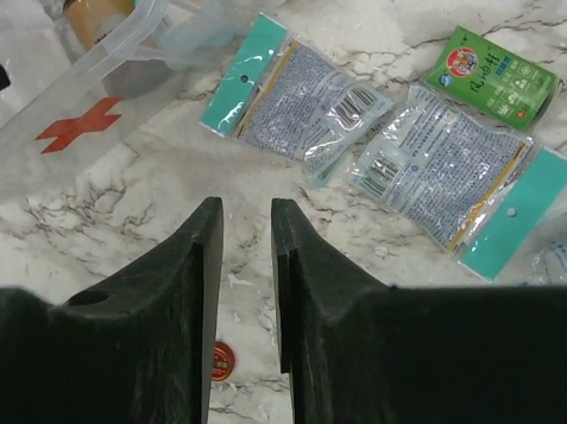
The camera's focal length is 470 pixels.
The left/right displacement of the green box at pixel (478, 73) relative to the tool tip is 4.6 in to the right.
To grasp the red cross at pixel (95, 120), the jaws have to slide left.
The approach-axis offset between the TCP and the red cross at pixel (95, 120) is 4.2 in.
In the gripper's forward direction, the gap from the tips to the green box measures 4.0 in.
